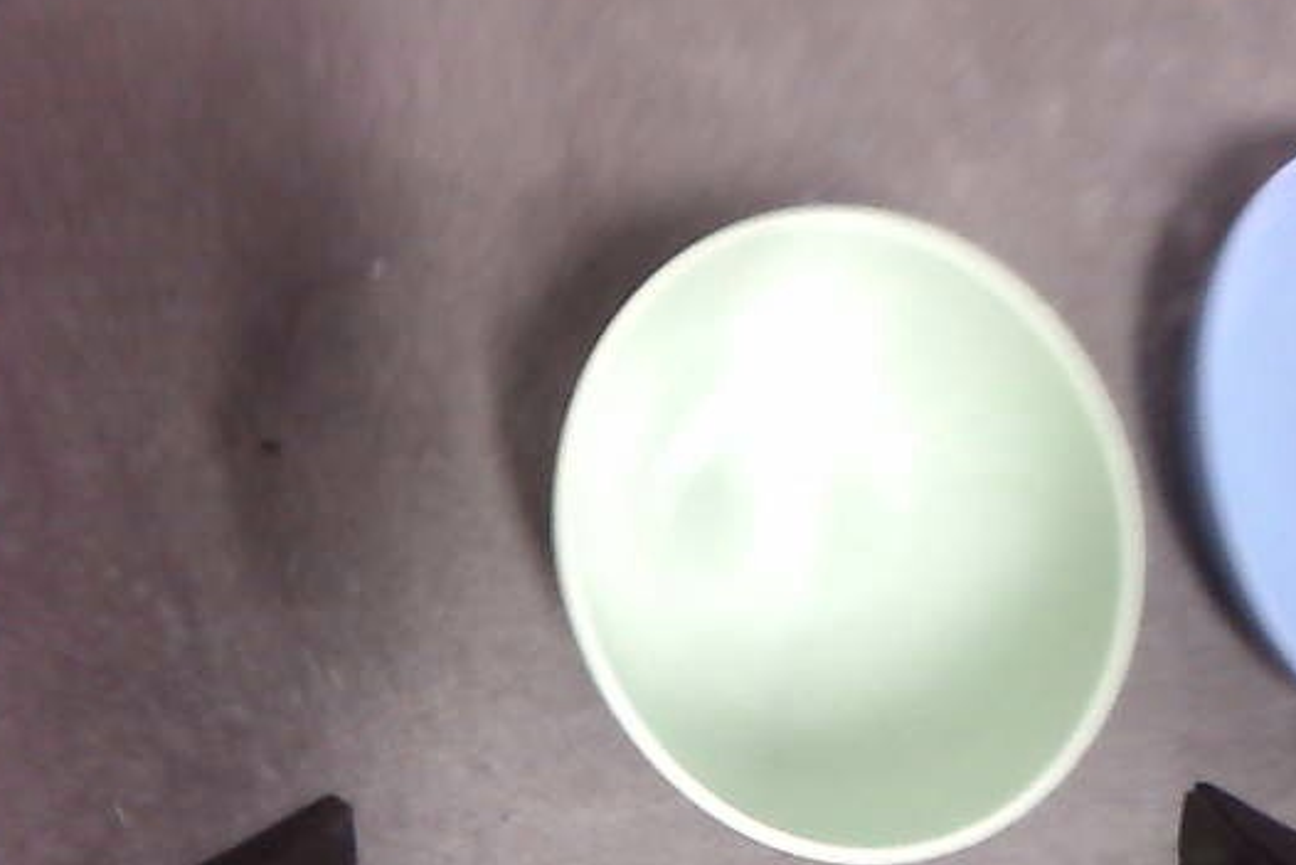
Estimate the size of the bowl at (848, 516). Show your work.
Actual size: about 13.6 cm
Edge pixels: (848, 208), (848, 863)
Size in pixels = 863 - 208 = 655 px
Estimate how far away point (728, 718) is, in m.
0.25
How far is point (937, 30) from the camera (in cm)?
32.1
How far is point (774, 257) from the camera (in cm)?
23.8
